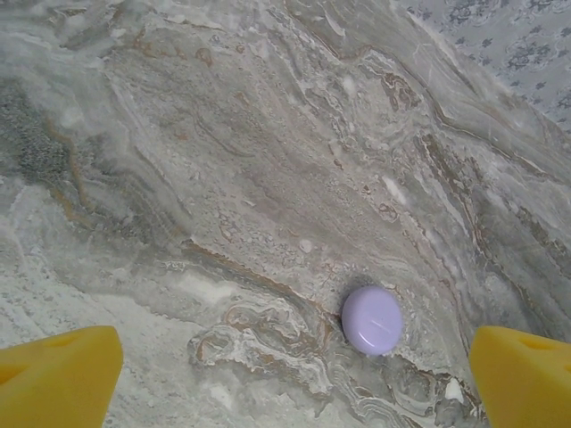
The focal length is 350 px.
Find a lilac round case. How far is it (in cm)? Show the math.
Pixel: (372, 319)
Edge pixels: (372, 285), (372, 355)
Size in the image = 355 - 285 = 70 px
True size ~ 4.9 cm
Distance = focal length * true size / size in the image = 350 * 4.9 / 70 = 24.5 cm
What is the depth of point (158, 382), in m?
0.198
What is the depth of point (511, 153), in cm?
44.4
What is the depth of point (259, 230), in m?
0.253
